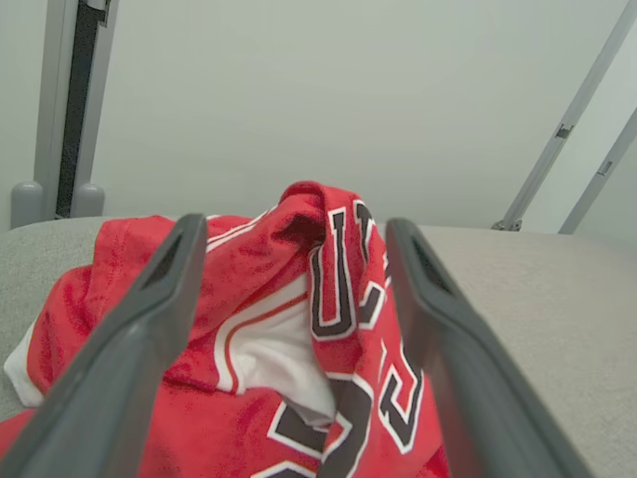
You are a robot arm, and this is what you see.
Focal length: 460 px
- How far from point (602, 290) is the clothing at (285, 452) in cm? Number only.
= 54.9
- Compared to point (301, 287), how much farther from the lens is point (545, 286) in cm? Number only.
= 32.3
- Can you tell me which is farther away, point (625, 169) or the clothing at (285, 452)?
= point (625, 169)
